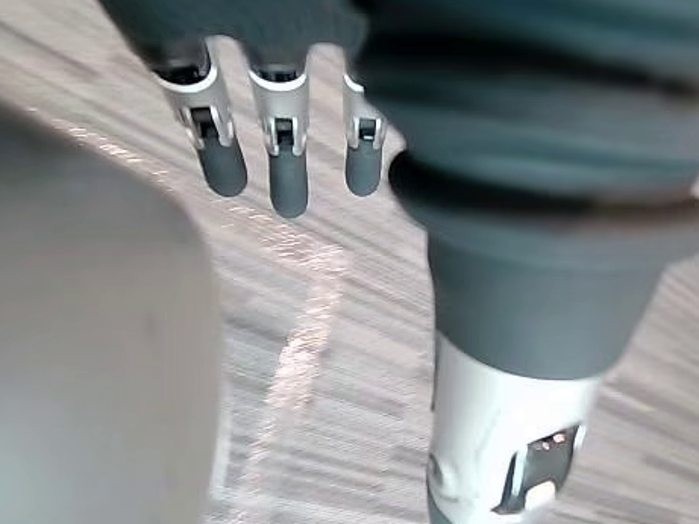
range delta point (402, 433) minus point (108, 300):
49cm
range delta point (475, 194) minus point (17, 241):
-8cm
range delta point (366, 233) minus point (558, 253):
61cm
